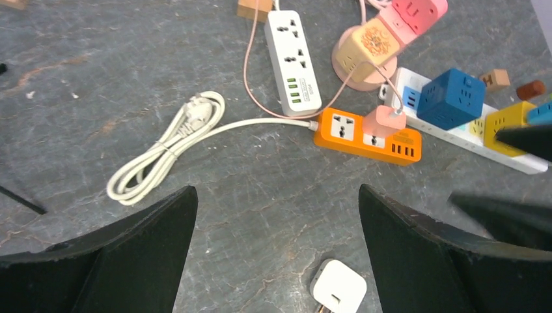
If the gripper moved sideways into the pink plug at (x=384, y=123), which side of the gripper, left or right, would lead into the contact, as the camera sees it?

right

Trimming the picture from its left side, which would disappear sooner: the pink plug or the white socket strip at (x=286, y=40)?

the white socket strip

